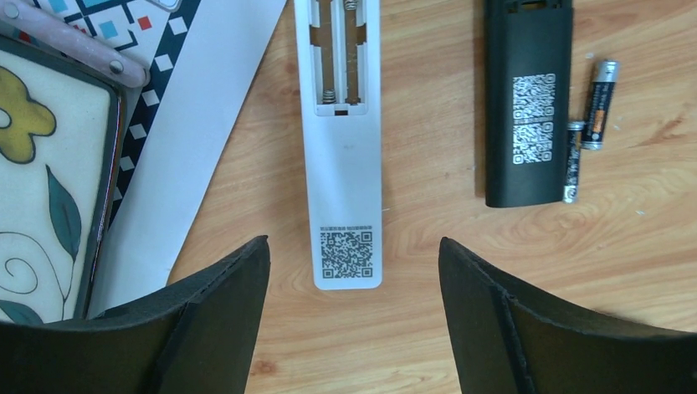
Out of the spot at <217, 311> and the spot at <596, 243>, which one is the farther away? -> the spot at <596, 243>
depth from camera for the spot at <606, 273>
A rough figure will do. Spell it out. -> twenty-one centimetres
Please compute the straight-line distance between the spot at <272, 154> and the spot at <239, 68>. A rough figure will do. Spell it out. -> four centimetres
is the spot at <239, 68> more distant from the lens than the spot at <443, 369> -> nope
What depth does the camera see the spot at <172, 186> at? A rough figure will do. Spell it out. -> nineteen centimetres
Along the viewing direction, how far away is the spot at <272, 154>? A rough figure will do. Spell it out. -> nineteen centimetres
